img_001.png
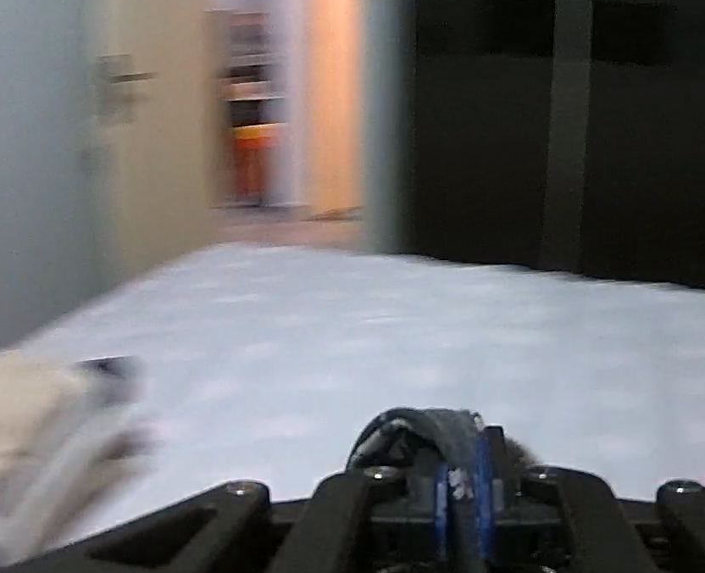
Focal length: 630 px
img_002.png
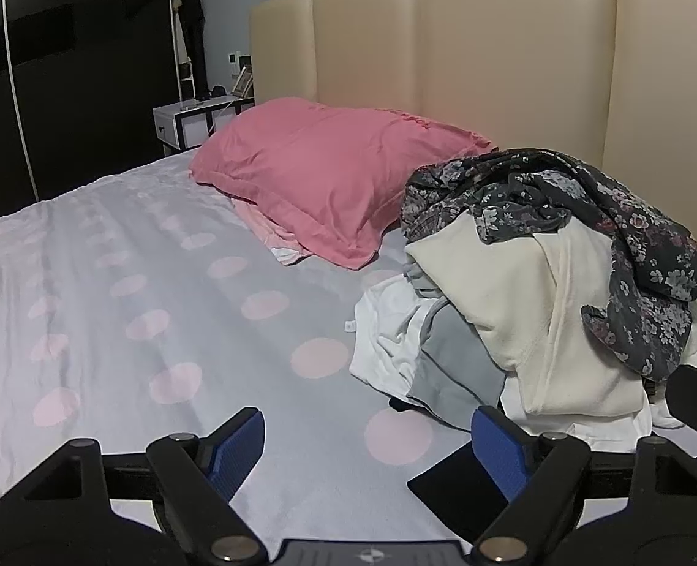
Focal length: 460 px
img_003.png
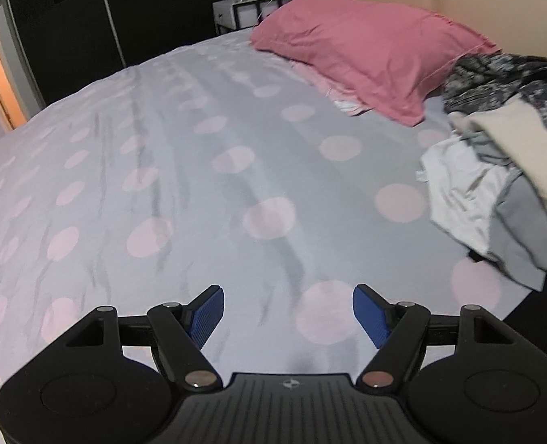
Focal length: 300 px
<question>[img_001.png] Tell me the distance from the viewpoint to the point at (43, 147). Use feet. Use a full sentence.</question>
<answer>The point at (43, 147) appears at a camera distance of 6.2 feet.</answer>
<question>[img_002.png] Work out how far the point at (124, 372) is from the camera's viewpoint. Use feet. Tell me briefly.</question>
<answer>The point at (124, 372) is at a depth of 1.7 feet.</answer>
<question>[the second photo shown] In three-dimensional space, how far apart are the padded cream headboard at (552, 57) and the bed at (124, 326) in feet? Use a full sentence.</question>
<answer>From the padded cream headboard at (552, 57) to the bed at (124, 326) it is 2.4 feet.</answer>
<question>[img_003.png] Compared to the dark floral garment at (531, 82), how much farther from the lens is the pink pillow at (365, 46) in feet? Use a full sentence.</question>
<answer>The extra depth of the pink pillow at (365, 46) over the dark floral garment at (531, 82) is 0.8 feet.</answer>
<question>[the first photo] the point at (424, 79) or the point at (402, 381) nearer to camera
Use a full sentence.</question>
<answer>The nearer to the camera, of the point at (424, 79) and the point at (402, 381), is the point at (402, 381).</answer>
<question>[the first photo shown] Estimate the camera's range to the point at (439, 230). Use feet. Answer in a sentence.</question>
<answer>The distance between the camera and the point at (439, 230) comes out to 7.1 feet.</answer>
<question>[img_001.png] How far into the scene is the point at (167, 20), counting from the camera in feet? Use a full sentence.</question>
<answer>The point at (167, 20) lies at roughly 7.3 feet from the camera.</answer>
